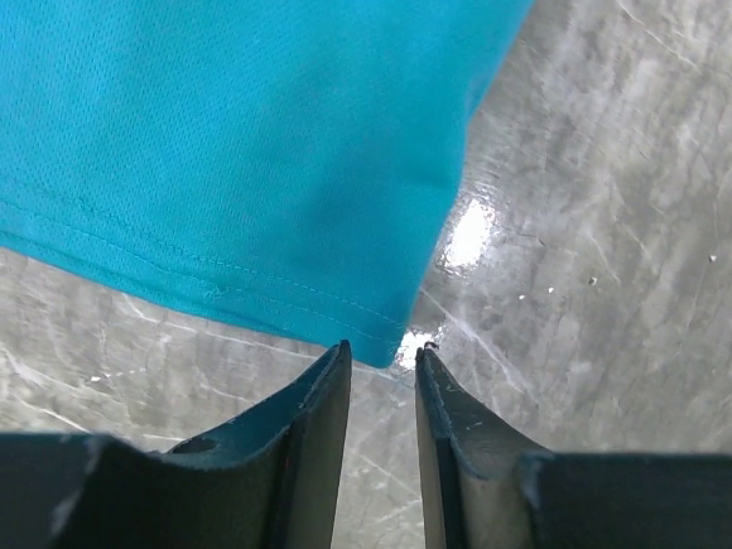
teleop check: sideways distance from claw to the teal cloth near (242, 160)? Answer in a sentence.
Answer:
Seen from the wrist camera, the teal cloth is offset from the fingertips by 1.7 inches to the left.
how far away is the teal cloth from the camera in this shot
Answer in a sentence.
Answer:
As far as I can tell, the teal cloth is 6.0 inches from the camera.
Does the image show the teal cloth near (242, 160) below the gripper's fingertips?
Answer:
No.
